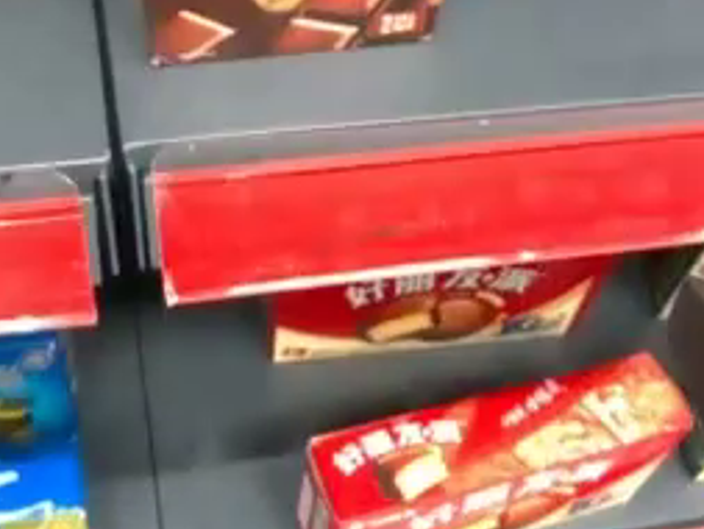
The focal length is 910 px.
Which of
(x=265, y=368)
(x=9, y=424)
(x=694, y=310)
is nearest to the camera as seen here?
(x=694, y=310)

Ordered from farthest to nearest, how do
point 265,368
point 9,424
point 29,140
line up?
point 265,368 → point 9,424 → point 29,140

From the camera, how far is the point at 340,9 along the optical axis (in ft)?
0.97

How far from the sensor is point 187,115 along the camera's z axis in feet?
0.92

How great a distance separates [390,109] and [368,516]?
13.56 inches

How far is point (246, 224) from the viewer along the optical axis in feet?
0.93

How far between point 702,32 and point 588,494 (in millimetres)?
411

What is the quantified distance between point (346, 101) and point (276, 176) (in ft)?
0.12

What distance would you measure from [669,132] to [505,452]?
13.76 inches

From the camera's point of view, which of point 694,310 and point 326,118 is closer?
point 694,310

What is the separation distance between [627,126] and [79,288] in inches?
7.27

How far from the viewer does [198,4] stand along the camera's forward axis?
0.905 ft

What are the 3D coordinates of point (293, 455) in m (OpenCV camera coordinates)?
(-0.048, 0.149, 0.699)

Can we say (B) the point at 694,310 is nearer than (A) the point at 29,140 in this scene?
Yes

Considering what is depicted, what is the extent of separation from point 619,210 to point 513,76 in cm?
6.1

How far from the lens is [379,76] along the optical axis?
303 millimetres

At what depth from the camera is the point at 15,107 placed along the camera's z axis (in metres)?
0.27

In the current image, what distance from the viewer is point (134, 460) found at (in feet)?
2.23

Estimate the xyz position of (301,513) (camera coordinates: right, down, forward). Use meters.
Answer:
(-0.038, 0.180, 0.643)

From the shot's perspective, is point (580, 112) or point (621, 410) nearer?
point (580, 112)

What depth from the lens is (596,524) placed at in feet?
2.25

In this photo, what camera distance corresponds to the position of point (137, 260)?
27.7 cm

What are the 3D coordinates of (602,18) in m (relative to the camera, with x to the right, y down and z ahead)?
(0.085, -0.085, 0.334)
